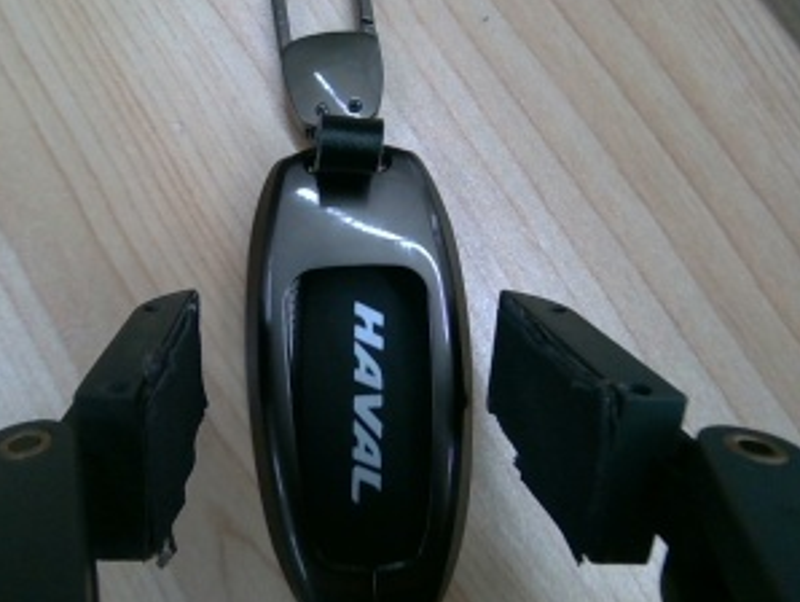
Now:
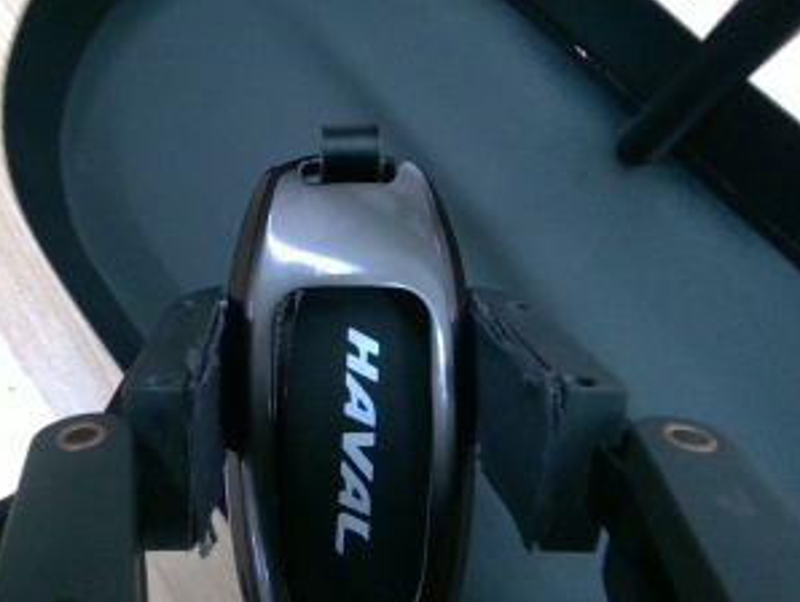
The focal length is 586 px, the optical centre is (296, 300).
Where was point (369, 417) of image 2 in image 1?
moved
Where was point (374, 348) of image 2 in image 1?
moved
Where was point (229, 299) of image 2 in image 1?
on the gripper
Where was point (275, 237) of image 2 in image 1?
moved
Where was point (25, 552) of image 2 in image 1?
on the gripper
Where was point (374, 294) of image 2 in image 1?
moved
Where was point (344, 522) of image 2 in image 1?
moved
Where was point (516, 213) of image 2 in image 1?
out of view
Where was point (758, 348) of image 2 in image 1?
out of view
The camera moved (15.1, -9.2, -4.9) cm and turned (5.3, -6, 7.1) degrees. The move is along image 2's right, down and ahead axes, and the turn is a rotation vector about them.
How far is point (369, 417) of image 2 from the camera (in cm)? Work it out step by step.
Match in image 1: it moved, so can't triangulate
Depth: about 8.6 cm
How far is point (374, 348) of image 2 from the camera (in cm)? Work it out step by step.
Match in image 1: it moved, so can't triangulate
Depth: about 8.7 cm
